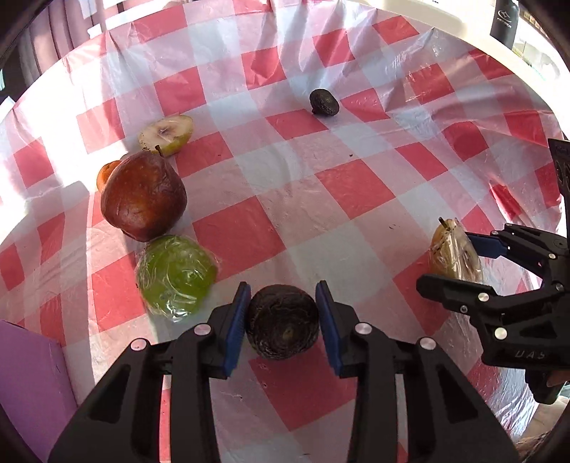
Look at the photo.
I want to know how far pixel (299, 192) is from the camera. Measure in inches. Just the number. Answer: 7.1
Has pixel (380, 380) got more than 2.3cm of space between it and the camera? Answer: yep
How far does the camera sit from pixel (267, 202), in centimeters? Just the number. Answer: 17.6
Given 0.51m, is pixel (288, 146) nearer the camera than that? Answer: yep
